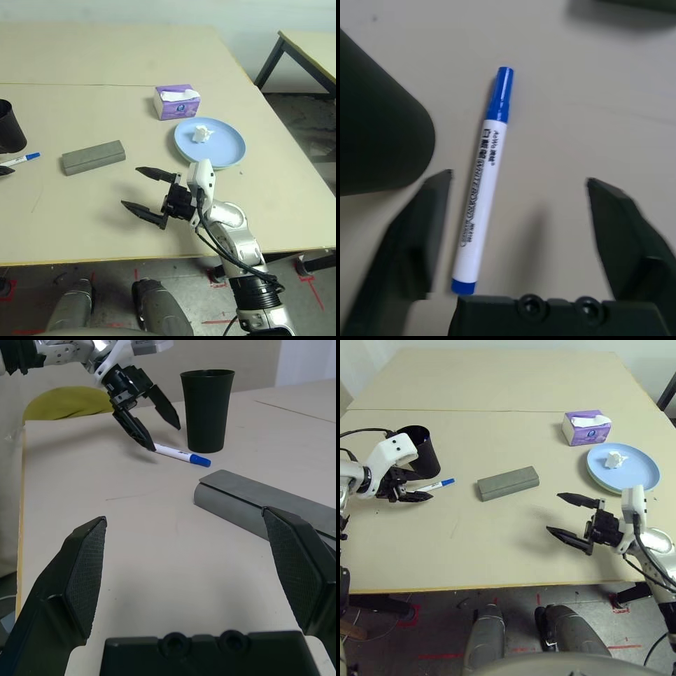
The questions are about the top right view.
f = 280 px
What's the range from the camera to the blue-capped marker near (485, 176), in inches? 6.1 in.
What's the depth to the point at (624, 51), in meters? 0.162 m.
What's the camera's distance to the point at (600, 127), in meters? 0.160 m.
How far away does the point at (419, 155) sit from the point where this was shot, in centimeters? 15.1 cm.
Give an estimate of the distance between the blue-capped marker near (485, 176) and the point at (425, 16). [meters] 0.119 m.
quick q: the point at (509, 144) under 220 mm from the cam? Yes.
